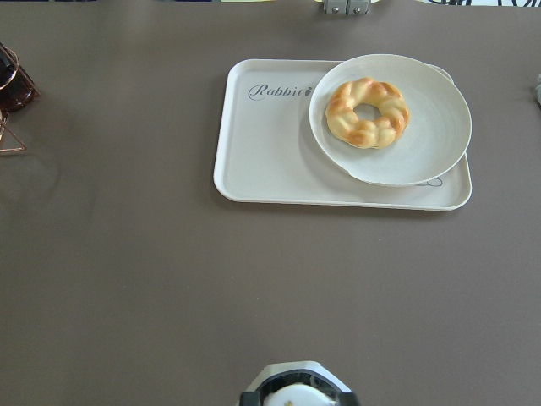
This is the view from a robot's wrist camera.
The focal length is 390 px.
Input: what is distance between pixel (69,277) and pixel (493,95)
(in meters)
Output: 0.585 m
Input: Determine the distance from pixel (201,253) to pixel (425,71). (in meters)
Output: 0.375 m
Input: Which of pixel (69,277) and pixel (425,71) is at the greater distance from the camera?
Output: pixel (425,71)
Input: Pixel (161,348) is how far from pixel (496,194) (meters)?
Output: 0.422 m
